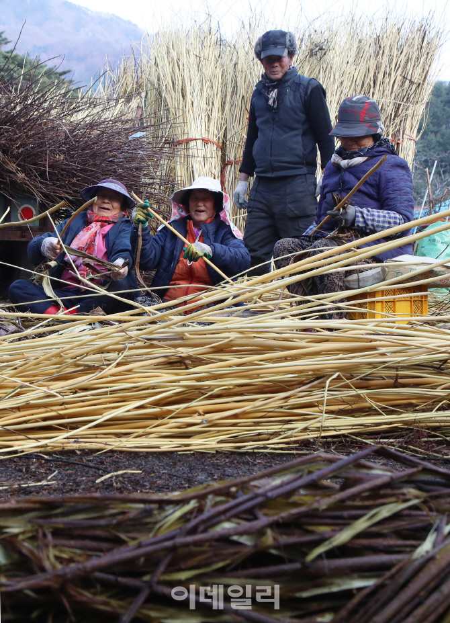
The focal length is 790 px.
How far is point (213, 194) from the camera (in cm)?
389.3
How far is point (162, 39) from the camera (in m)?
5.675
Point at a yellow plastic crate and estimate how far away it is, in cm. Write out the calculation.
Location: (391, 304)
Opposite edges: (348, 312), (427, 299)
Span in pixels = sqrt((427 - 348)**2 + (312 - 299)**2) = 80 px
Physical span ~ 30.6 cm
Depth = focal length * physical span / span in pixels = 790 * 30.6 / 80 = 302.2 cm
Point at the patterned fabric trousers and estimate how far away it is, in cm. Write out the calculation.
Location: (318, 279)
Opposite edges: (285, 238), (346, 317)
Span in pixels = sqrt((346 - 285)**2 + (317 - 238)**2) = 100 px
Physical span ~ 42.1 cm
Depth = focal length * physical span / span in pixels = 790 * 42.1 / 100 = 332.6 cm
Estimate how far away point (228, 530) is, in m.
1.692
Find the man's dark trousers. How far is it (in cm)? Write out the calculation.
Location: (277, 215)
Opposite edges: (250, 273), (301, 175)
Span in pixels = sqrt((301 - 250)**2 + (273 - 175)**2) = 110 px
Physical span ~ 61.1 cm
Depth = focal length * physical span / span in pixels = 790 * 61.1 / 110 = 438.8 cm
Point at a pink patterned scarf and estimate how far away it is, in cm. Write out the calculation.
Location: (91, 242)
Opposite edges: (69, 286), (121, 211)
Span in pixels = sqrt((121 - 69)**2 + (286 - 211)**2) = 91 px
Physical span ~ 43.2 cm
Depth = focal length * physical span / span in pixels = 790 * 43.2 / 91 = 375.0 cm
